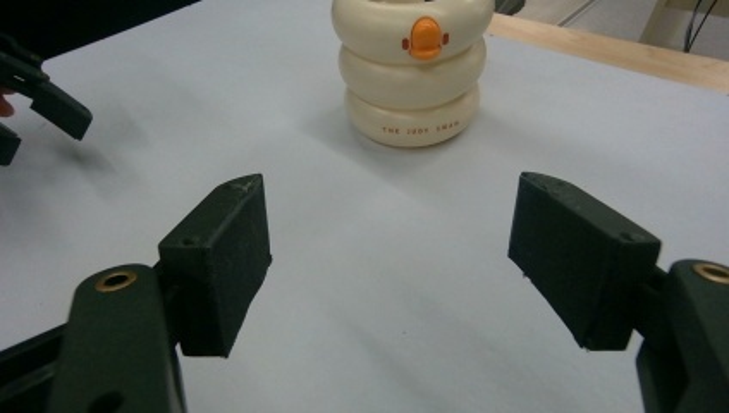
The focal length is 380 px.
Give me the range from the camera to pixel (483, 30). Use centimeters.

22.8 centimeters

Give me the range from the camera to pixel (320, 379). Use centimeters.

17.2 centimeters

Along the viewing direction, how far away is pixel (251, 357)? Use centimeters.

18.2 centimeters

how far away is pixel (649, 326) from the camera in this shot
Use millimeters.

70 millimeters

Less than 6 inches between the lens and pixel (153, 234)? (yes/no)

No

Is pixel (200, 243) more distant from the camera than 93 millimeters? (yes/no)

No

